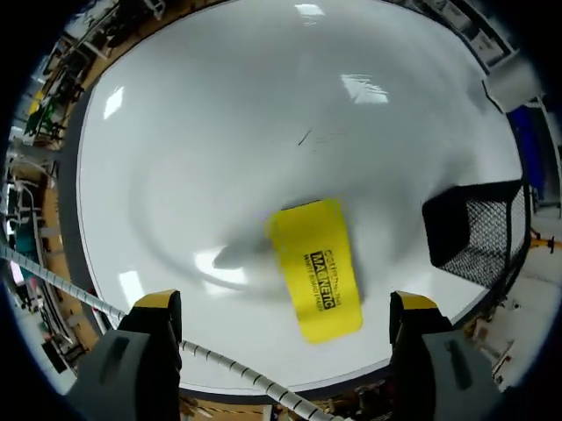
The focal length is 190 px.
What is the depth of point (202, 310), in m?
0.149
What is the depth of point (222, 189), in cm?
14.4
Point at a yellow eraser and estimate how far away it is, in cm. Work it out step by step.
Pixel: (307, 232)
Edge pixels: (285, 280), (352, 262)
Apparent size = sqrt((352 - 285)^2 + (280 - 262)^2) = 69 px
Physical size ≈ 4.6 cm
Depth = focal length * physical size / apparent size = 190 * 4.6 / 69 = 12.7 cm
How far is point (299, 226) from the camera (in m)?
0.117
